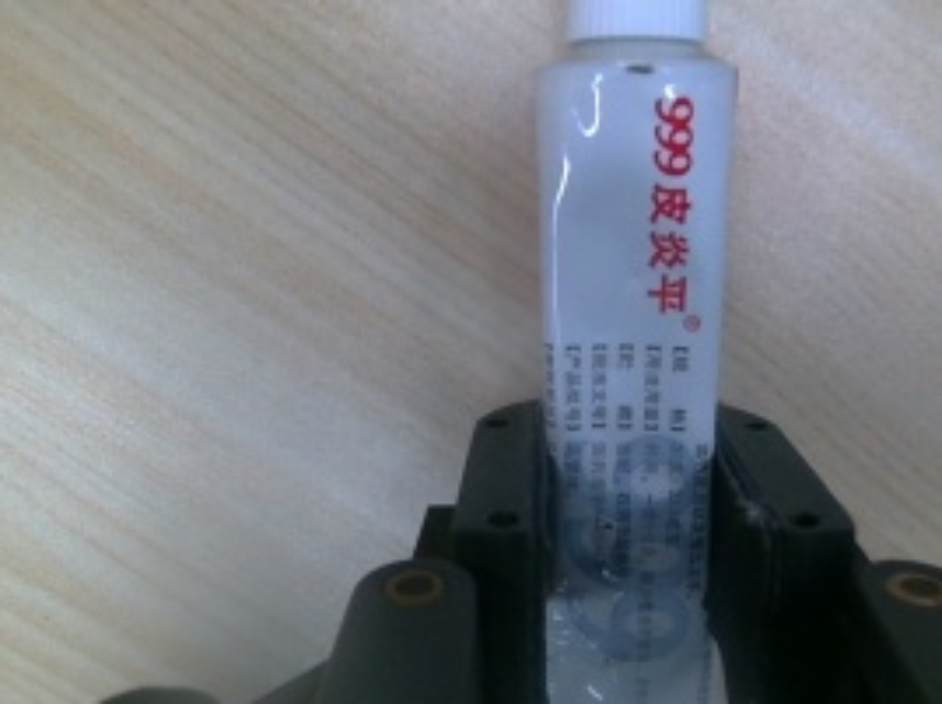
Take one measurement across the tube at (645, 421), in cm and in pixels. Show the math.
Actual span: about 1.8 cm
Opposite edges: (547, 417), (715, 424)
Apparent span = sqrt((715 - 547)^2 + (424 - 417)^2) = 168 px
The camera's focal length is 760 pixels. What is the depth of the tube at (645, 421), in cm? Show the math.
Depth = focal length * actual span / apparent span = 760 * 1.8 / 168 = 8.1 cm
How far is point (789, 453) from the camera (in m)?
0.082
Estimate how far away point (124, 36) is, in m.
0.090
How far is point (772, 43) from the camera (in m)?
0.089
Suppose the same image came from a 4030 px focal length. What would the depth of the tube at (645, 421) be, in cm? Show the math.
Depth = focal length * actual span / apparent span = 4030 * 1.8 / 168 = 43.2 cm
